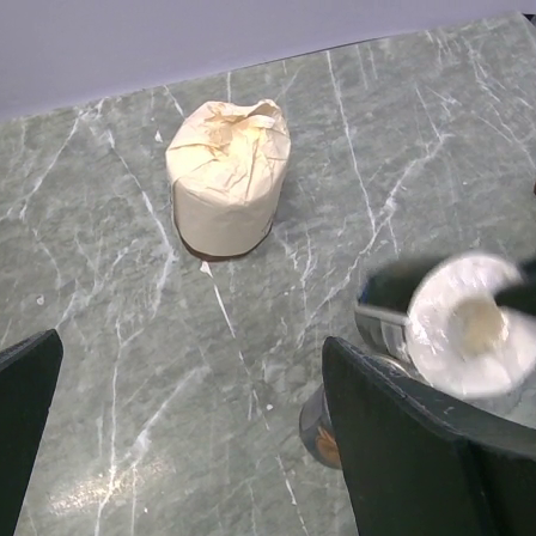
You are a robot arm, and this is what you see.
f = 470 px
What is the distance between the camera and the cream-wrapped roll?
about 42.4 centimetres
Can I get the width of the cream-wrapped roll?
about 10.4 centimetres
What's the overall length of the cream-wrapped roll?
about 14.9 centimetres
